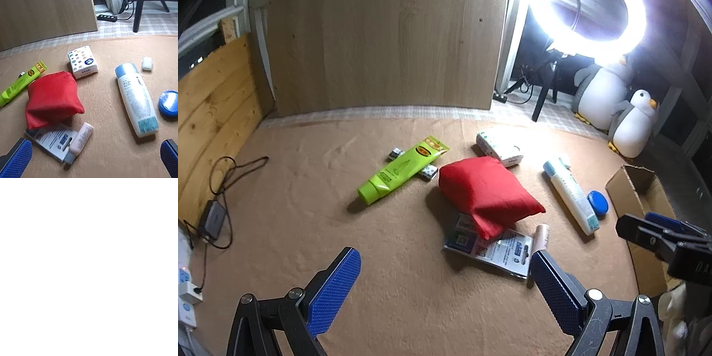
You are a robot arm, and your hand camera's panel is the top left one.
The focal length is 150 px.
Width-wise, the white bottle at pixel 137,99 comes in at 4.8 centimeters.
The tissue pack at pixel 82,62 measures 5.4 centimeters across.
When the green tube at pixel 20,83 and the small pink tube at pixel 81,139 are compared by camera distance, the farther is the green tube.
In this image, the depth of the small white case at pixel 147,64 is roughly 30.8 centimeters.
